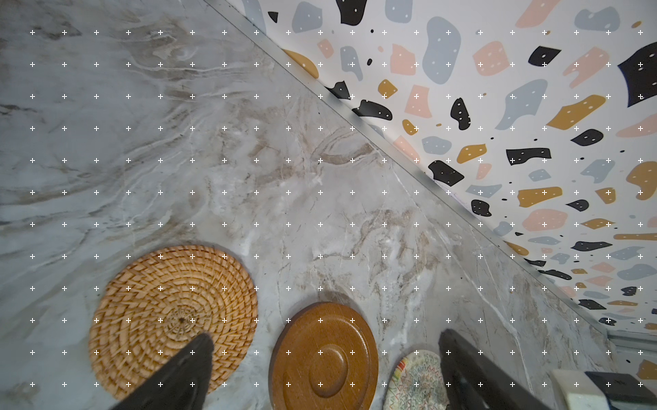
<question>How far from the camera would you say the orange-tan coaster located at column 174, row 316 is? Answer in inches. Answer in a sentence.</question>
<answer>I'd estimate 6.7 inches.</answer>
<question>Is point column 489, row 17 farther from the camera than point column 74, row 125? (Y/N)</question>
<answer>Y</answer>
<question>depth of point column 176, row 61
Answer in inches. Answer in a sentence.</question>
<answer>It's roughly 8.4 inches from the lens.</answer>
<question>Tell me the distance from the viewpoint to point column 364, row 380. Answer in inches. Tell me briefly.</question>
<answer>Maybe 8.9 inches.</answer>
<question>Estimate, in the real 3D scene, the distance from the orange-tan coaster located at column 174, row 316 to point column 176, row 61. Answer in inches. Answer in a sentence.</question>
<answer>I'd say 8.2 inches.</answer>
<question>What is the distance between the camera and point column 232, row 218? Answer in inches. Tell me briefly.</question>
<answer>Around 8.2 inches.</answer>
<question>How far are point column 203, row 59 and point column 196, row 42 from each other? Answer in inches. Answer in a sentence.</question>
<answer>I get 0.7 inches.</answer>
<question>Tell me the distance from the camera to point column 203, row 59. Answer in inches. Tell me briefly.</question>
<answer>About 8.8 inches from the camera.</answer>
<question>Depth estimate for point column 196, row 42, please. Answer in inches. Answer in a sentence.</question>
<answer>It's roughly 8.9 inches from the lens.</answer>
